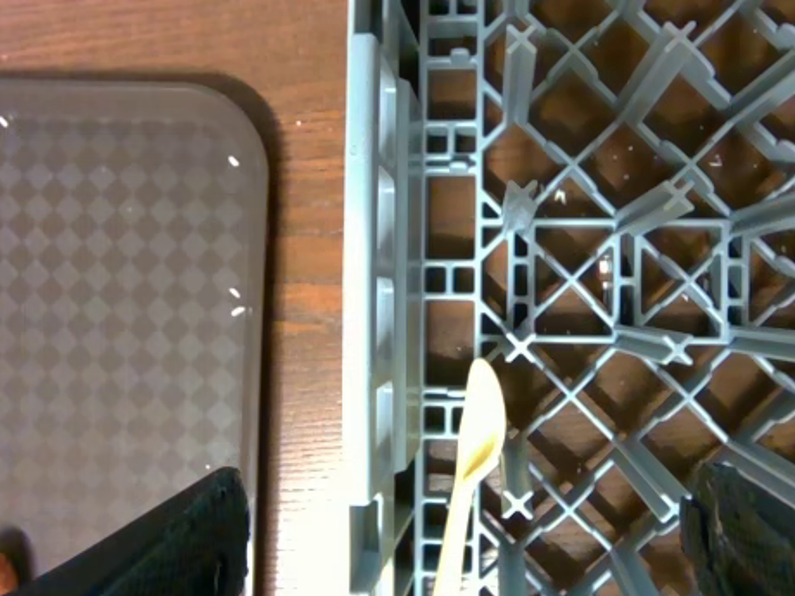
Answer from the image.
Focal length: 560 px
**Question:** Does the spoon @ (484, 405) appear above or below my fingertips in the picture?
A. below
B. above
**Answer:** B

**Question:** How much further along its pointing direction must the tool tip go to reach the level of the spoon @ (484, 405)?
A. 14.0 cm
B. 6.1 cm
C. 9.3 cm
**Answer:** A

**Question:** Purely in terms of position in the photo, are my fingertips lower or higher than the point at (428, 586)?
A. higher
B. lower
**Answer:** A

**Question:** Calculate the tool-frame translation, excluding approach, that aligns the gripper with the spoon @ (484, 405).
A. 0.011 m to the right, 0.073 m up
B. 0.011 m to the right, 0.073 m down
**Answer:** B

